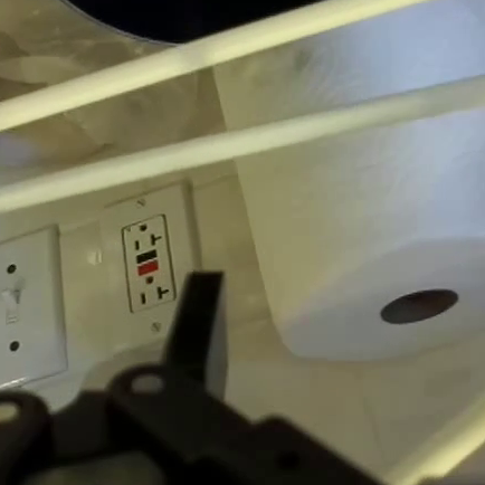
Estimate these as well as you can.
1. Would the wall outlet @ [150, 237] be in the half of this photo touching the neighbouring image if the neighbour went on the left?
yes
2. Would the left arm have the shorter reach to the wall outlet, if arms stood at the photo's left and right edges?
yes
